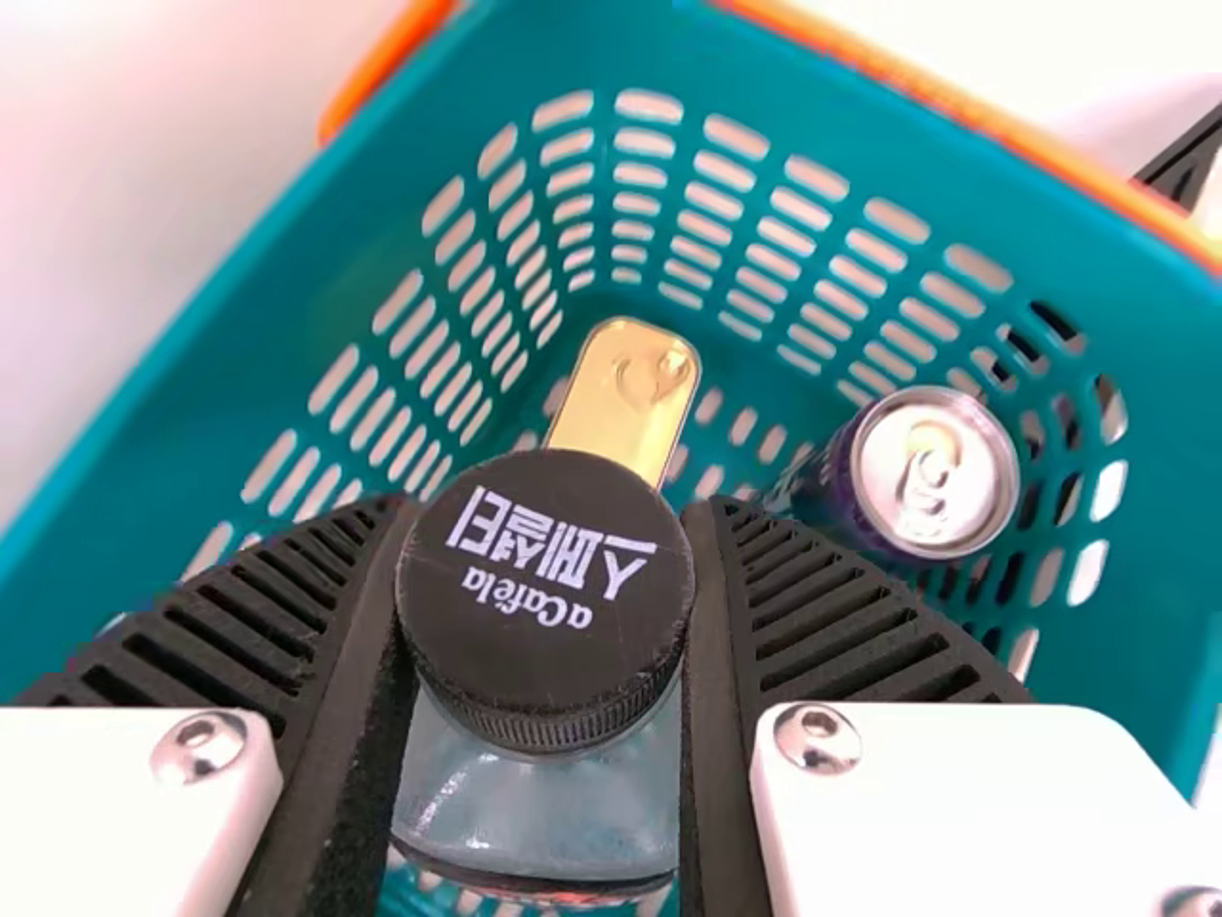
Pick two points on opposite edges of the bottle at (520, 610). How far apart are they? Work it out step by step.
Physical span: about 3.7 cm
Edge pixels: (397, 608), (687, 613)
Apparent span = sqrt((687 - 397)^2 + (613 - 608)^2) = 290 px
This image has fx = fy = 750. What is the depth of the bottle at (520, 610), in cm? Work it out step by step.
Depth = focal length * physical span / apparent span = 750 * 3.7 / 290 = 9.6 cm
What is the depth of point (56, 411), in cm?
26.8
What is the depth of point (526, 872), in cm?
10.8
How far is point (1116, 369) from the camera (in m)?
0.252
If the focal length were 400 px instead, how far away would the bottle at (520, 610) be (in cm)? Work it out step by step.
Depth = focal length * physical span / apparent span = 400 * 3.7 / 290 = 5.1 cm
